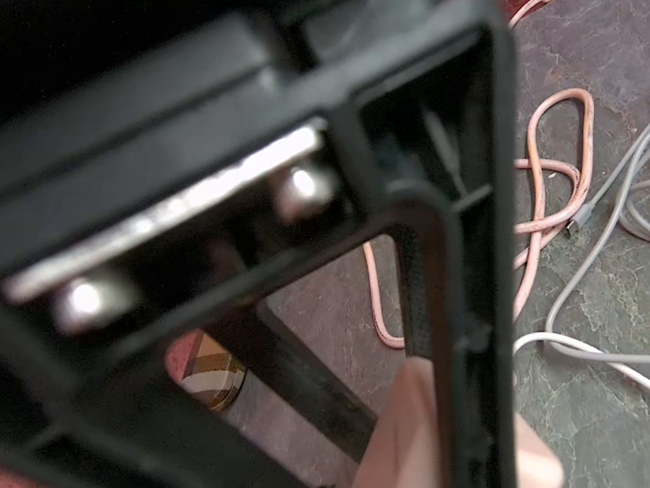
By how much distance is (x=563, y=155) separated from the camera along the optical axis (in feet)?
1.030

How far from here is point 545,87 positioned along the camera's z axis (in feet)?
1.243

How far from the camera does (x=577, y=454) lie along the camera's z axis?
0.191 meters

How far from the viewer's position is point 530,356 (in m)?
0.239

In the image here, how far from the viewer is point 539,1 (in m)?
0.487

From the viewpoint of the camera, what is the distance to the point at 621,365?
196mm

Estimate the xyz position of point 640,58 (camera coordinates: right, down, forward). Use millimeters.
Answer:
(265, -148, 313)

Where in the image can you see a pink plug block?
(536, 476)

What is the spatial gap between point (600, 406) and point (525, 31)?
41.7 cm

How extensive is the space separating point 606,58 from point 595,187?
147mm

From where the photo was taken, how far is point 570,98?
34.5cm

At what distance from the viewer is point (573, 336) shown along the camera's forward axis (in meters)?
0.227

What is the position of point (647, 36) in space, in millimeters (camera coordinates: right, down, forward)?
(279, -171, 323)
